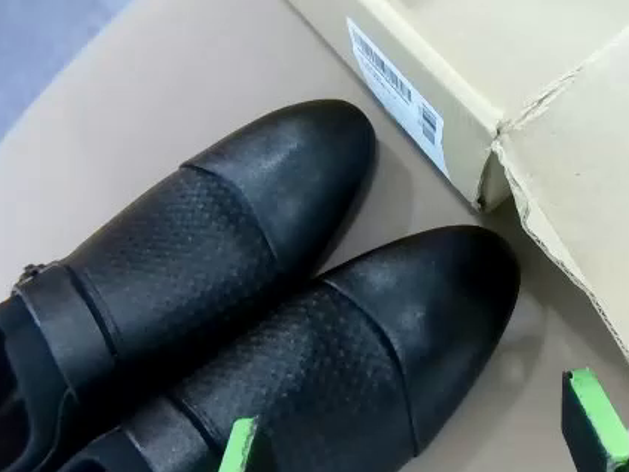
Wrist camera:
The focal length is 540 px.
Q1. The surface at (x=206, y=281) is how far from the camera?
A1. Its depth is about 8.4 in.

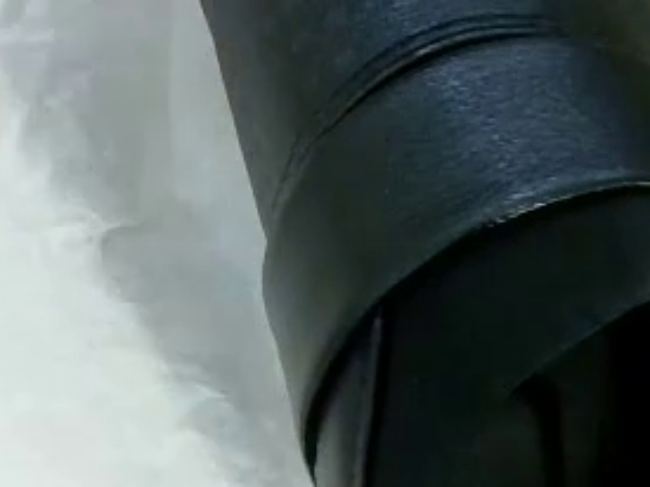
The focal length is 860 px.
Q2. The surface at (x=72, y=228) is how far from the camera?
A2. Its depth is about 7.4 in.

